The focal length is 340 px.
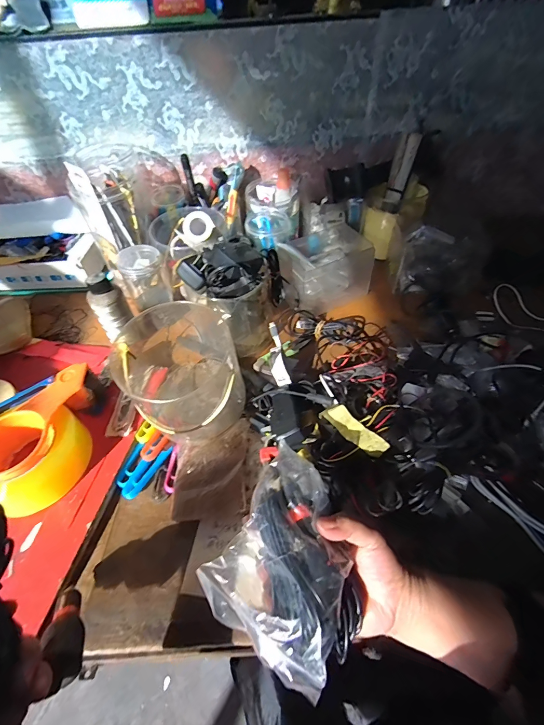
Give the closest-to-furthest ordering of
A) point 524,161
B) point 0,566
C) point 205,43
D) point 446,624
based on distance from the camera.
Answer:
point 0,566
point 446,624
point 205,43
point 524,161

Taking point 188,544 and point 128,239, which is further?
point 128,239

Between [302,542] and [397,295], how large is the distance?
468 millimetres

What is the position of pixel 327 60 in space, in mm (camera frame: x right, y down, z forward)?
(88, -483, 540)

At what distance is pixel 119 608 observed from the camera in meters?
0.32

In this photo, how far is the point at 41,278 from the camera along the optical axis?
620mm

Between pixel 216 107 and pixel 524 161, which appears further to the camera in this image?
pixel 524 161

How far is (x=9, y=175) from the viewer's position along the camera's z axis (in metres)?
0.63

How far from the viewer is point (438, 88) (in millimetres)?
569

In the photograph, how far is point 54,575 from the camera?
32.4cm

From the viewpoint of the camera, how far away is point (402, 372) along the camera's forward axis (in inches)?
17.72

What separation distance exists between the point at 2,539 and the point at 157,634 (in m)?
0.17

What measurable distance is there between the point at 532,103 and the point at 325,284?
500 mm

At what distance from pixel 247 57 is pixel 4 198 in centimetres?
52.8

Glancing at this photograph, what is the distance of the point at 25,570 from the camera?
330 mm

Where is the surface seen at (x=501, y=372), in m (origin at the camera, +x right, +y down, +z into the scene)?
(0.278, 0.012, 0.409)

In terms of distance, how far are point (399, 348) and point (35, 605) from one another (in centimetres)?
51.3

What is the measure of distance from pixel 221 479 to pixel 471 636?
25.0cm

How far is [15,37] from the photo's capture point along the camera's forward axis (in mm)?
503

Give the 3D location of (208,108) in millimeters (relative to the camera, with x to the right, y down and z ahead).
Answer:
(-108, -435, 578)

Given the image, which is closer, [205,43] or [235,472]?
[235,472]

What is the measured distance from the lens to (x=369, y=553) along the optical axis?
267 mm

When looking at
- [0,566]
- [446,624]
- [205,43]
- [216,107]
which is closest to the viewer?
[0,566]
